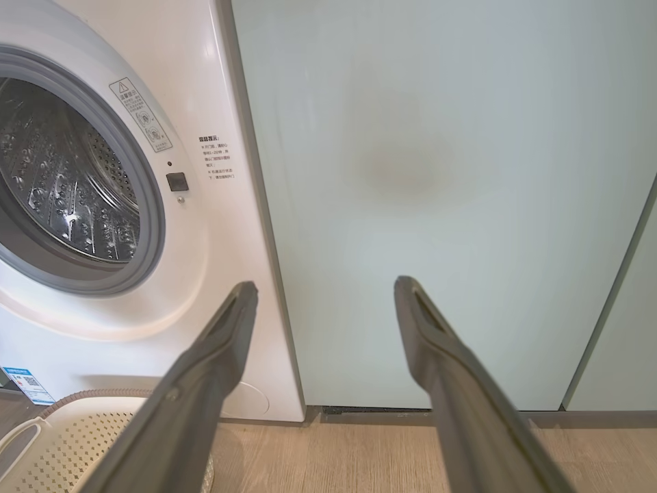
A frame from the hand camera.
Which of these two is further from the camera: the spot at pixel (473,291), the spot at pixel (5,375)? spot at pixel (5,375)
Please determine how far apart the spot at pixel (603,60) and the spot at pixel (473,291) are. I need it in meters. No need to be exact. 0.27
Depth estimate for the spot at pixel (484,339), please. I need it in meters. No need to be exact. 0.46
